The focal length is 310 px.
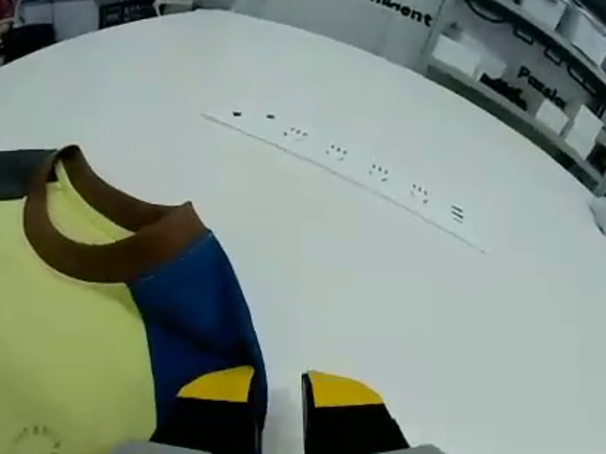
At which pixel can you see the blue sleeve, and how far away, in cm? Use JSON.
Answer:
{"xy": [191, 302], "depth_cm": 13.7}

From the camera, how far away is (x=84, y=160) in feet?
0.597

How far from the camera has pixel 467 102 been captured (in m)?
0.672

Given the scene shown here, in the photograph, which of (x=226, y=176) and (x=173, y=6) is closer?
(x=226, y=176)

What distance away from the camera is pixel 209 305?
0.139 m

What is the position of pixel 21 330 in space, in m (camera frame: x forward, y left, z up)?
(0.099, 0.135, -0.051)

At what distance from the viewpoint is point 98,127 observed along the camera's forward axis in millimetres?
223

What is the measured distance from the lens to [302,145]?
0.274 m

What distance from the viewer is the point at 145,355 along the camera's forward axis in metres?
0.117

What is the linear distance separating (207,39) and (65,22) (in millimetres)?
1923

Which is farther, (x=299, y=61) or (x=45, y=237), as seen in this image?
(x=299, y=61)

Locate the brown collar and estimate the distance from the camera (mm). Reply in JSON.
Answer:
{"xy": [102, 235], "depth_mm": 151}

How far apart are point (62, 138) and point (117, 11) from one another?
199.8cm

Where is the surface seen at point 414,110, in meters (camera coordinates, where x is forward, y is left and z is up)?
(0.452, -0.180, 0.184)

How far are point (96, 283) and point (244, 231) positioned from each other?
92mm

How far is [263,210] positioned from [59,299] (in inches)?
5.37

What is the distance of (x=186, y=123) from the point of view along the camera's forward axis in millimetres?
257

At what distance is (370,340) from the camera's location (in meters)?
0.158

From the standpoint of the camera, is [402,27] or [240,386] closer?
[240,386]
